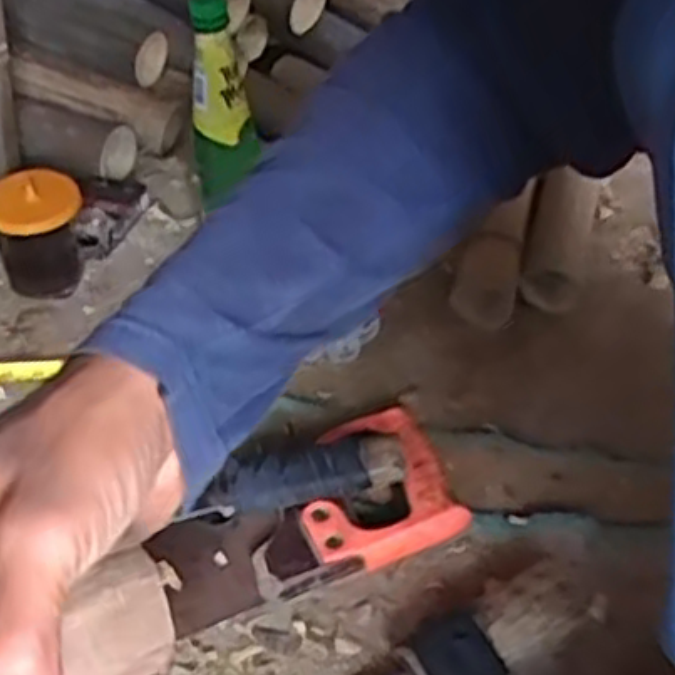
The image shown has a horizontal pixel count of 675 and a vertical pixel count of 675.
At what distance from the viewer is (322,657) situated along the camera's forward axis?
0.628m

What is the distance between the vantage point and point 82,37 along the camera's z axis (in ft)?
3.285

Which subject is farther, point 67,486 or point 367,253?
point 367,253

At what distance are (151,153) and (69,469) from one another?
0.755 m

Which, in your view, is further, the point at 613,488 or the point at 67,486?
the point at 613,488

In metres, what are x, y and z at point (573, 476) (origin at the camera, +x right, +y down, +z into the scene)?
(0.165, 0.098, 0.739)

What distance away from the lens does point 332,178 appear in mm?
374

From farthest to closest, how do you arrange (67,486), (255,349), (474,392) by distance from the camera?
(474,392), (255,349), (67,486)

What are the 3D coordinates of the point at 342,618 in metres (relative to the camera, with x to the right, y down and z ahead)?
(0.003, 0.176, 0.650)

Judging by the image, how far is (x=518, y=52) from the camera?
417 mm

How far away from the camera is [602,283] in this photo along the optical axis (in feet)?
2.900

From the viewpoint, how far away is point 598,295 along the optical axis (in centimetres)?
87.6

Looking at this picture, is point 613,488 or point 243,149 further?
point 243,149

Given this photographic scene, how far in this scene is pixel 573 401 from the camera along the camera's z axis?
31.43 inches

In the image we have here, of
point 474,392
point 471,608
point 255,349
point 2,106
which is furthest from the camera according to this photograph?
point 2,106

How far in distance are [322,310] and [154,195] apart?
0.635 m

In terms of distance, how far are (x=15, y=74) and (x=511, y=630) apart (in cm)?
71.1

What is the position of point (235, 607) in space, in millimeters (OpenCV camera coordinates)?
(-65, 172, 657)

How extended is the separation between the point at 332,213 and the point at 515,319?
0.519m

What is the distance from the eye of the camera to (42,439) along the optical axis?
29.9 centimetres

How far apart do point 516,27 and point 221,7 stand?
17.51 inches

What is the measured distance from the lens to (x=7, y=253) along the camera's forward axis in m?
0.852

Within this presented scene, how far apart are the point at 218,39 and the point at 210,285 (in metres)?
0.517
